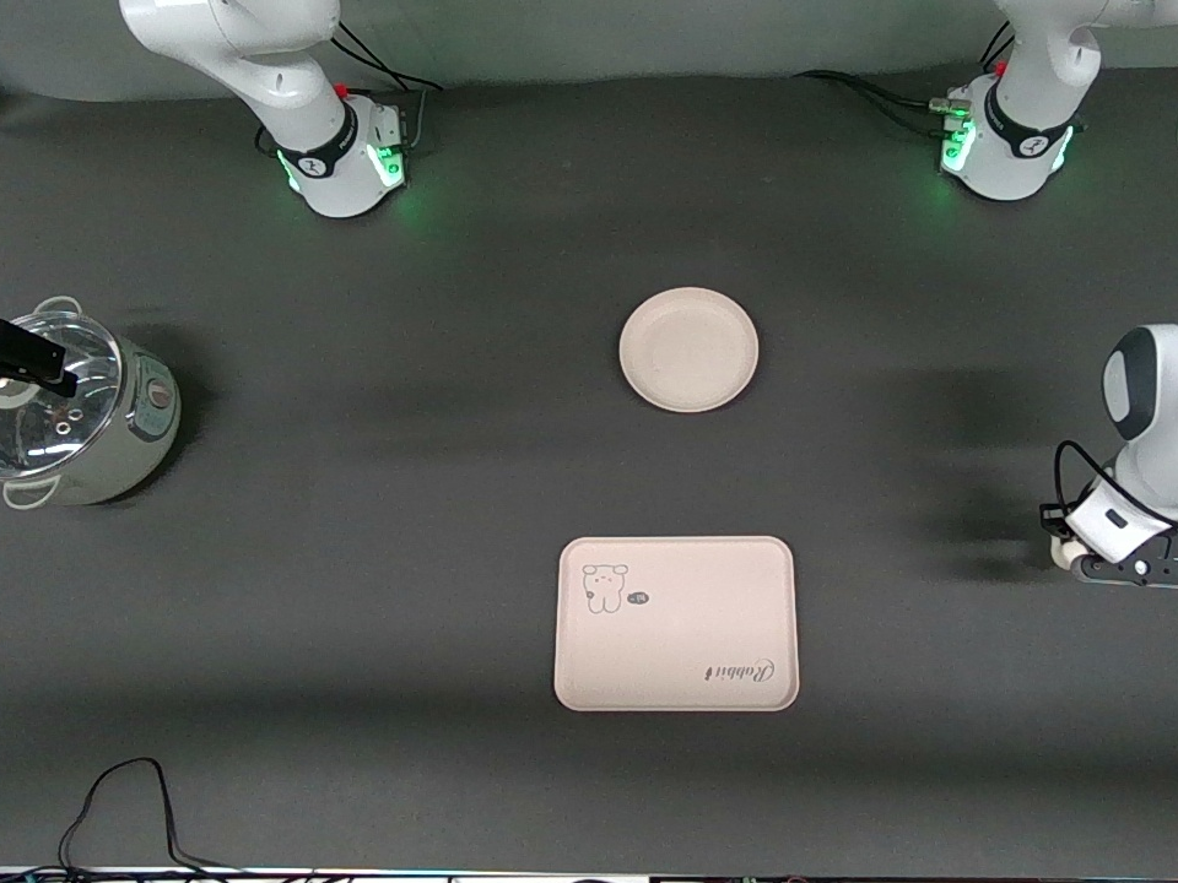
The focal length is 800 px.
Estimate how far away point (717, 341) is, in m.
1.157
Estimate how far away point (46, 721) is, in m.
1.018
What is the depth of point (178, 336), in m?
1.206
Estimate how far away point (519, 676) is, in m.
1.013
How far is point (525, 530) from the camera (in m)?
1.080
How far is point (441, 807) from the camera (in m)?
0.961
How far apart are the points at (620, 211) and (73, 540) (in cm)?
90.5
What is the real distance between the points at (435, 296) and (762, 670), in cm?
72.0
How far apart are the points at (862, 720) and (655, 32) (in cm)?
106.2
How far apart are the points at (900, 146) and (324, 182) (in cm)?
89.0
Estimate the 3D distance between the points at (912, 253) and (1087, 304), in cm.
25.8
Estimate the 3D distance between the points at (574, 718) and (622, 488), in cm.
30.1
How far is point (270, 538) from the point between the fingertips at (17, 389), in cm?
43.6
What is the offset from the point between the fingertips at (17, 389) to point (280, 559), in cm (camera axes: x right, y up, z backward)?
4.6, -20.4, -38.6
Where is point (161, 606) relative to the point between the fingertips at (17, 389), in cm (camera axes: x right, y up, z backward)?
-10.6, -26.4, -37.4
